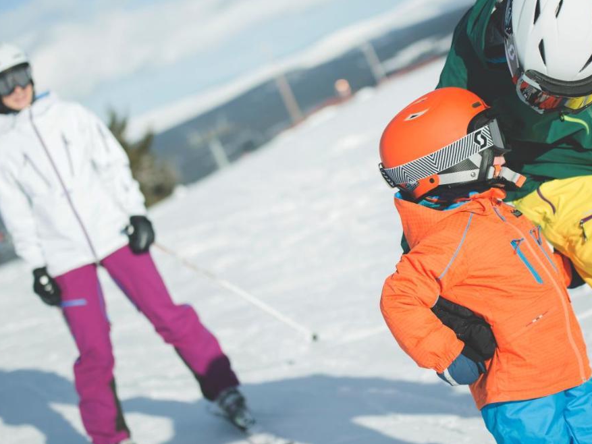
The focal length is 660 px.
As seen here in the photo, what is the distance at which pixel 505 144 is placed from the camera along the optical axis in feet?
7.70

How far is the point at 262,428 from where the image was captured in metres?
4.43

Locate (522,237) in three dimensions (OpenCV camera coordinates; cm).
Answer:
(82, 5, 233)

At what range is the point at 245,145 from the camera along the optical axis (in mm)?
53133

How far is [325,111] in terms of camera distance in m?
20.9

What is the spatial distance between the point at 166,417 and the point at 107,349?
1.22 m

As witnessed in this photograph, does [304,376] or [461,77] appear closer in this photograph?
[461,77]

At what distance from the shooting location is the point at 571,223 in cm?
247

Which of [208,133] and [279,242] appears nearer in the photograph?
[279,242]

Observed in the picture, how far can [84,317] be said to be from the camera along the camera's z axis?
4238 millimetres

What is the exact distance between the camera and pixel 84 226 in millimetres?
4217

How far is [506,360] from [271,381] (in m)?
3.21

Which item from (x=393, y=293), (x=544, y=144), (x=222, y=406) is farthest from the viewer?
(x=222, y=406)

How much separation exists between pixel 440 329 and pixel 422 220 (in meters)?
0.39

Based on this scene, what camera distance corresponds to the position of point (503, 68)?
258 centimetres

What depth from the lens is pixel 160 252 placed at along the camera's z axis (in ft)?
34.7

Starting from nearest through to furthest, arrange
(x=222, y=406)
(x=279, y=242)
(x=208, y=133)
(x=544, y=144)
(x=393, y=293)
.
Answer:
1. (x=393, y=293)
2. (x=544, y=144)
3. (x=222, y=406)
4. (x=279, y=242)
5. (x=208, y=133)

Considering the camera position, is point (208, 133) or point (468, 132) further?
point (208, 133)

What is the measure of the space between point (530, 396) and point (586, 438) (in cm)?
27

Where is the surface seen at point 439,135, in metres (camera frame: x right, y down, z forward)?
(0.50, -0.30, 2.27)

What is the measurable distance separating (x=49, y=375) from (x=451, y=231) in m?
6.13

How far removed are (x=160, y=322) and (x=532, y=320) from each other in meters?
2.65

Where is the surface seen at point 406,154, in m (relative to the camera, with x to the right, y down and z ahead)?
(0.39, -0.24, 2.31)
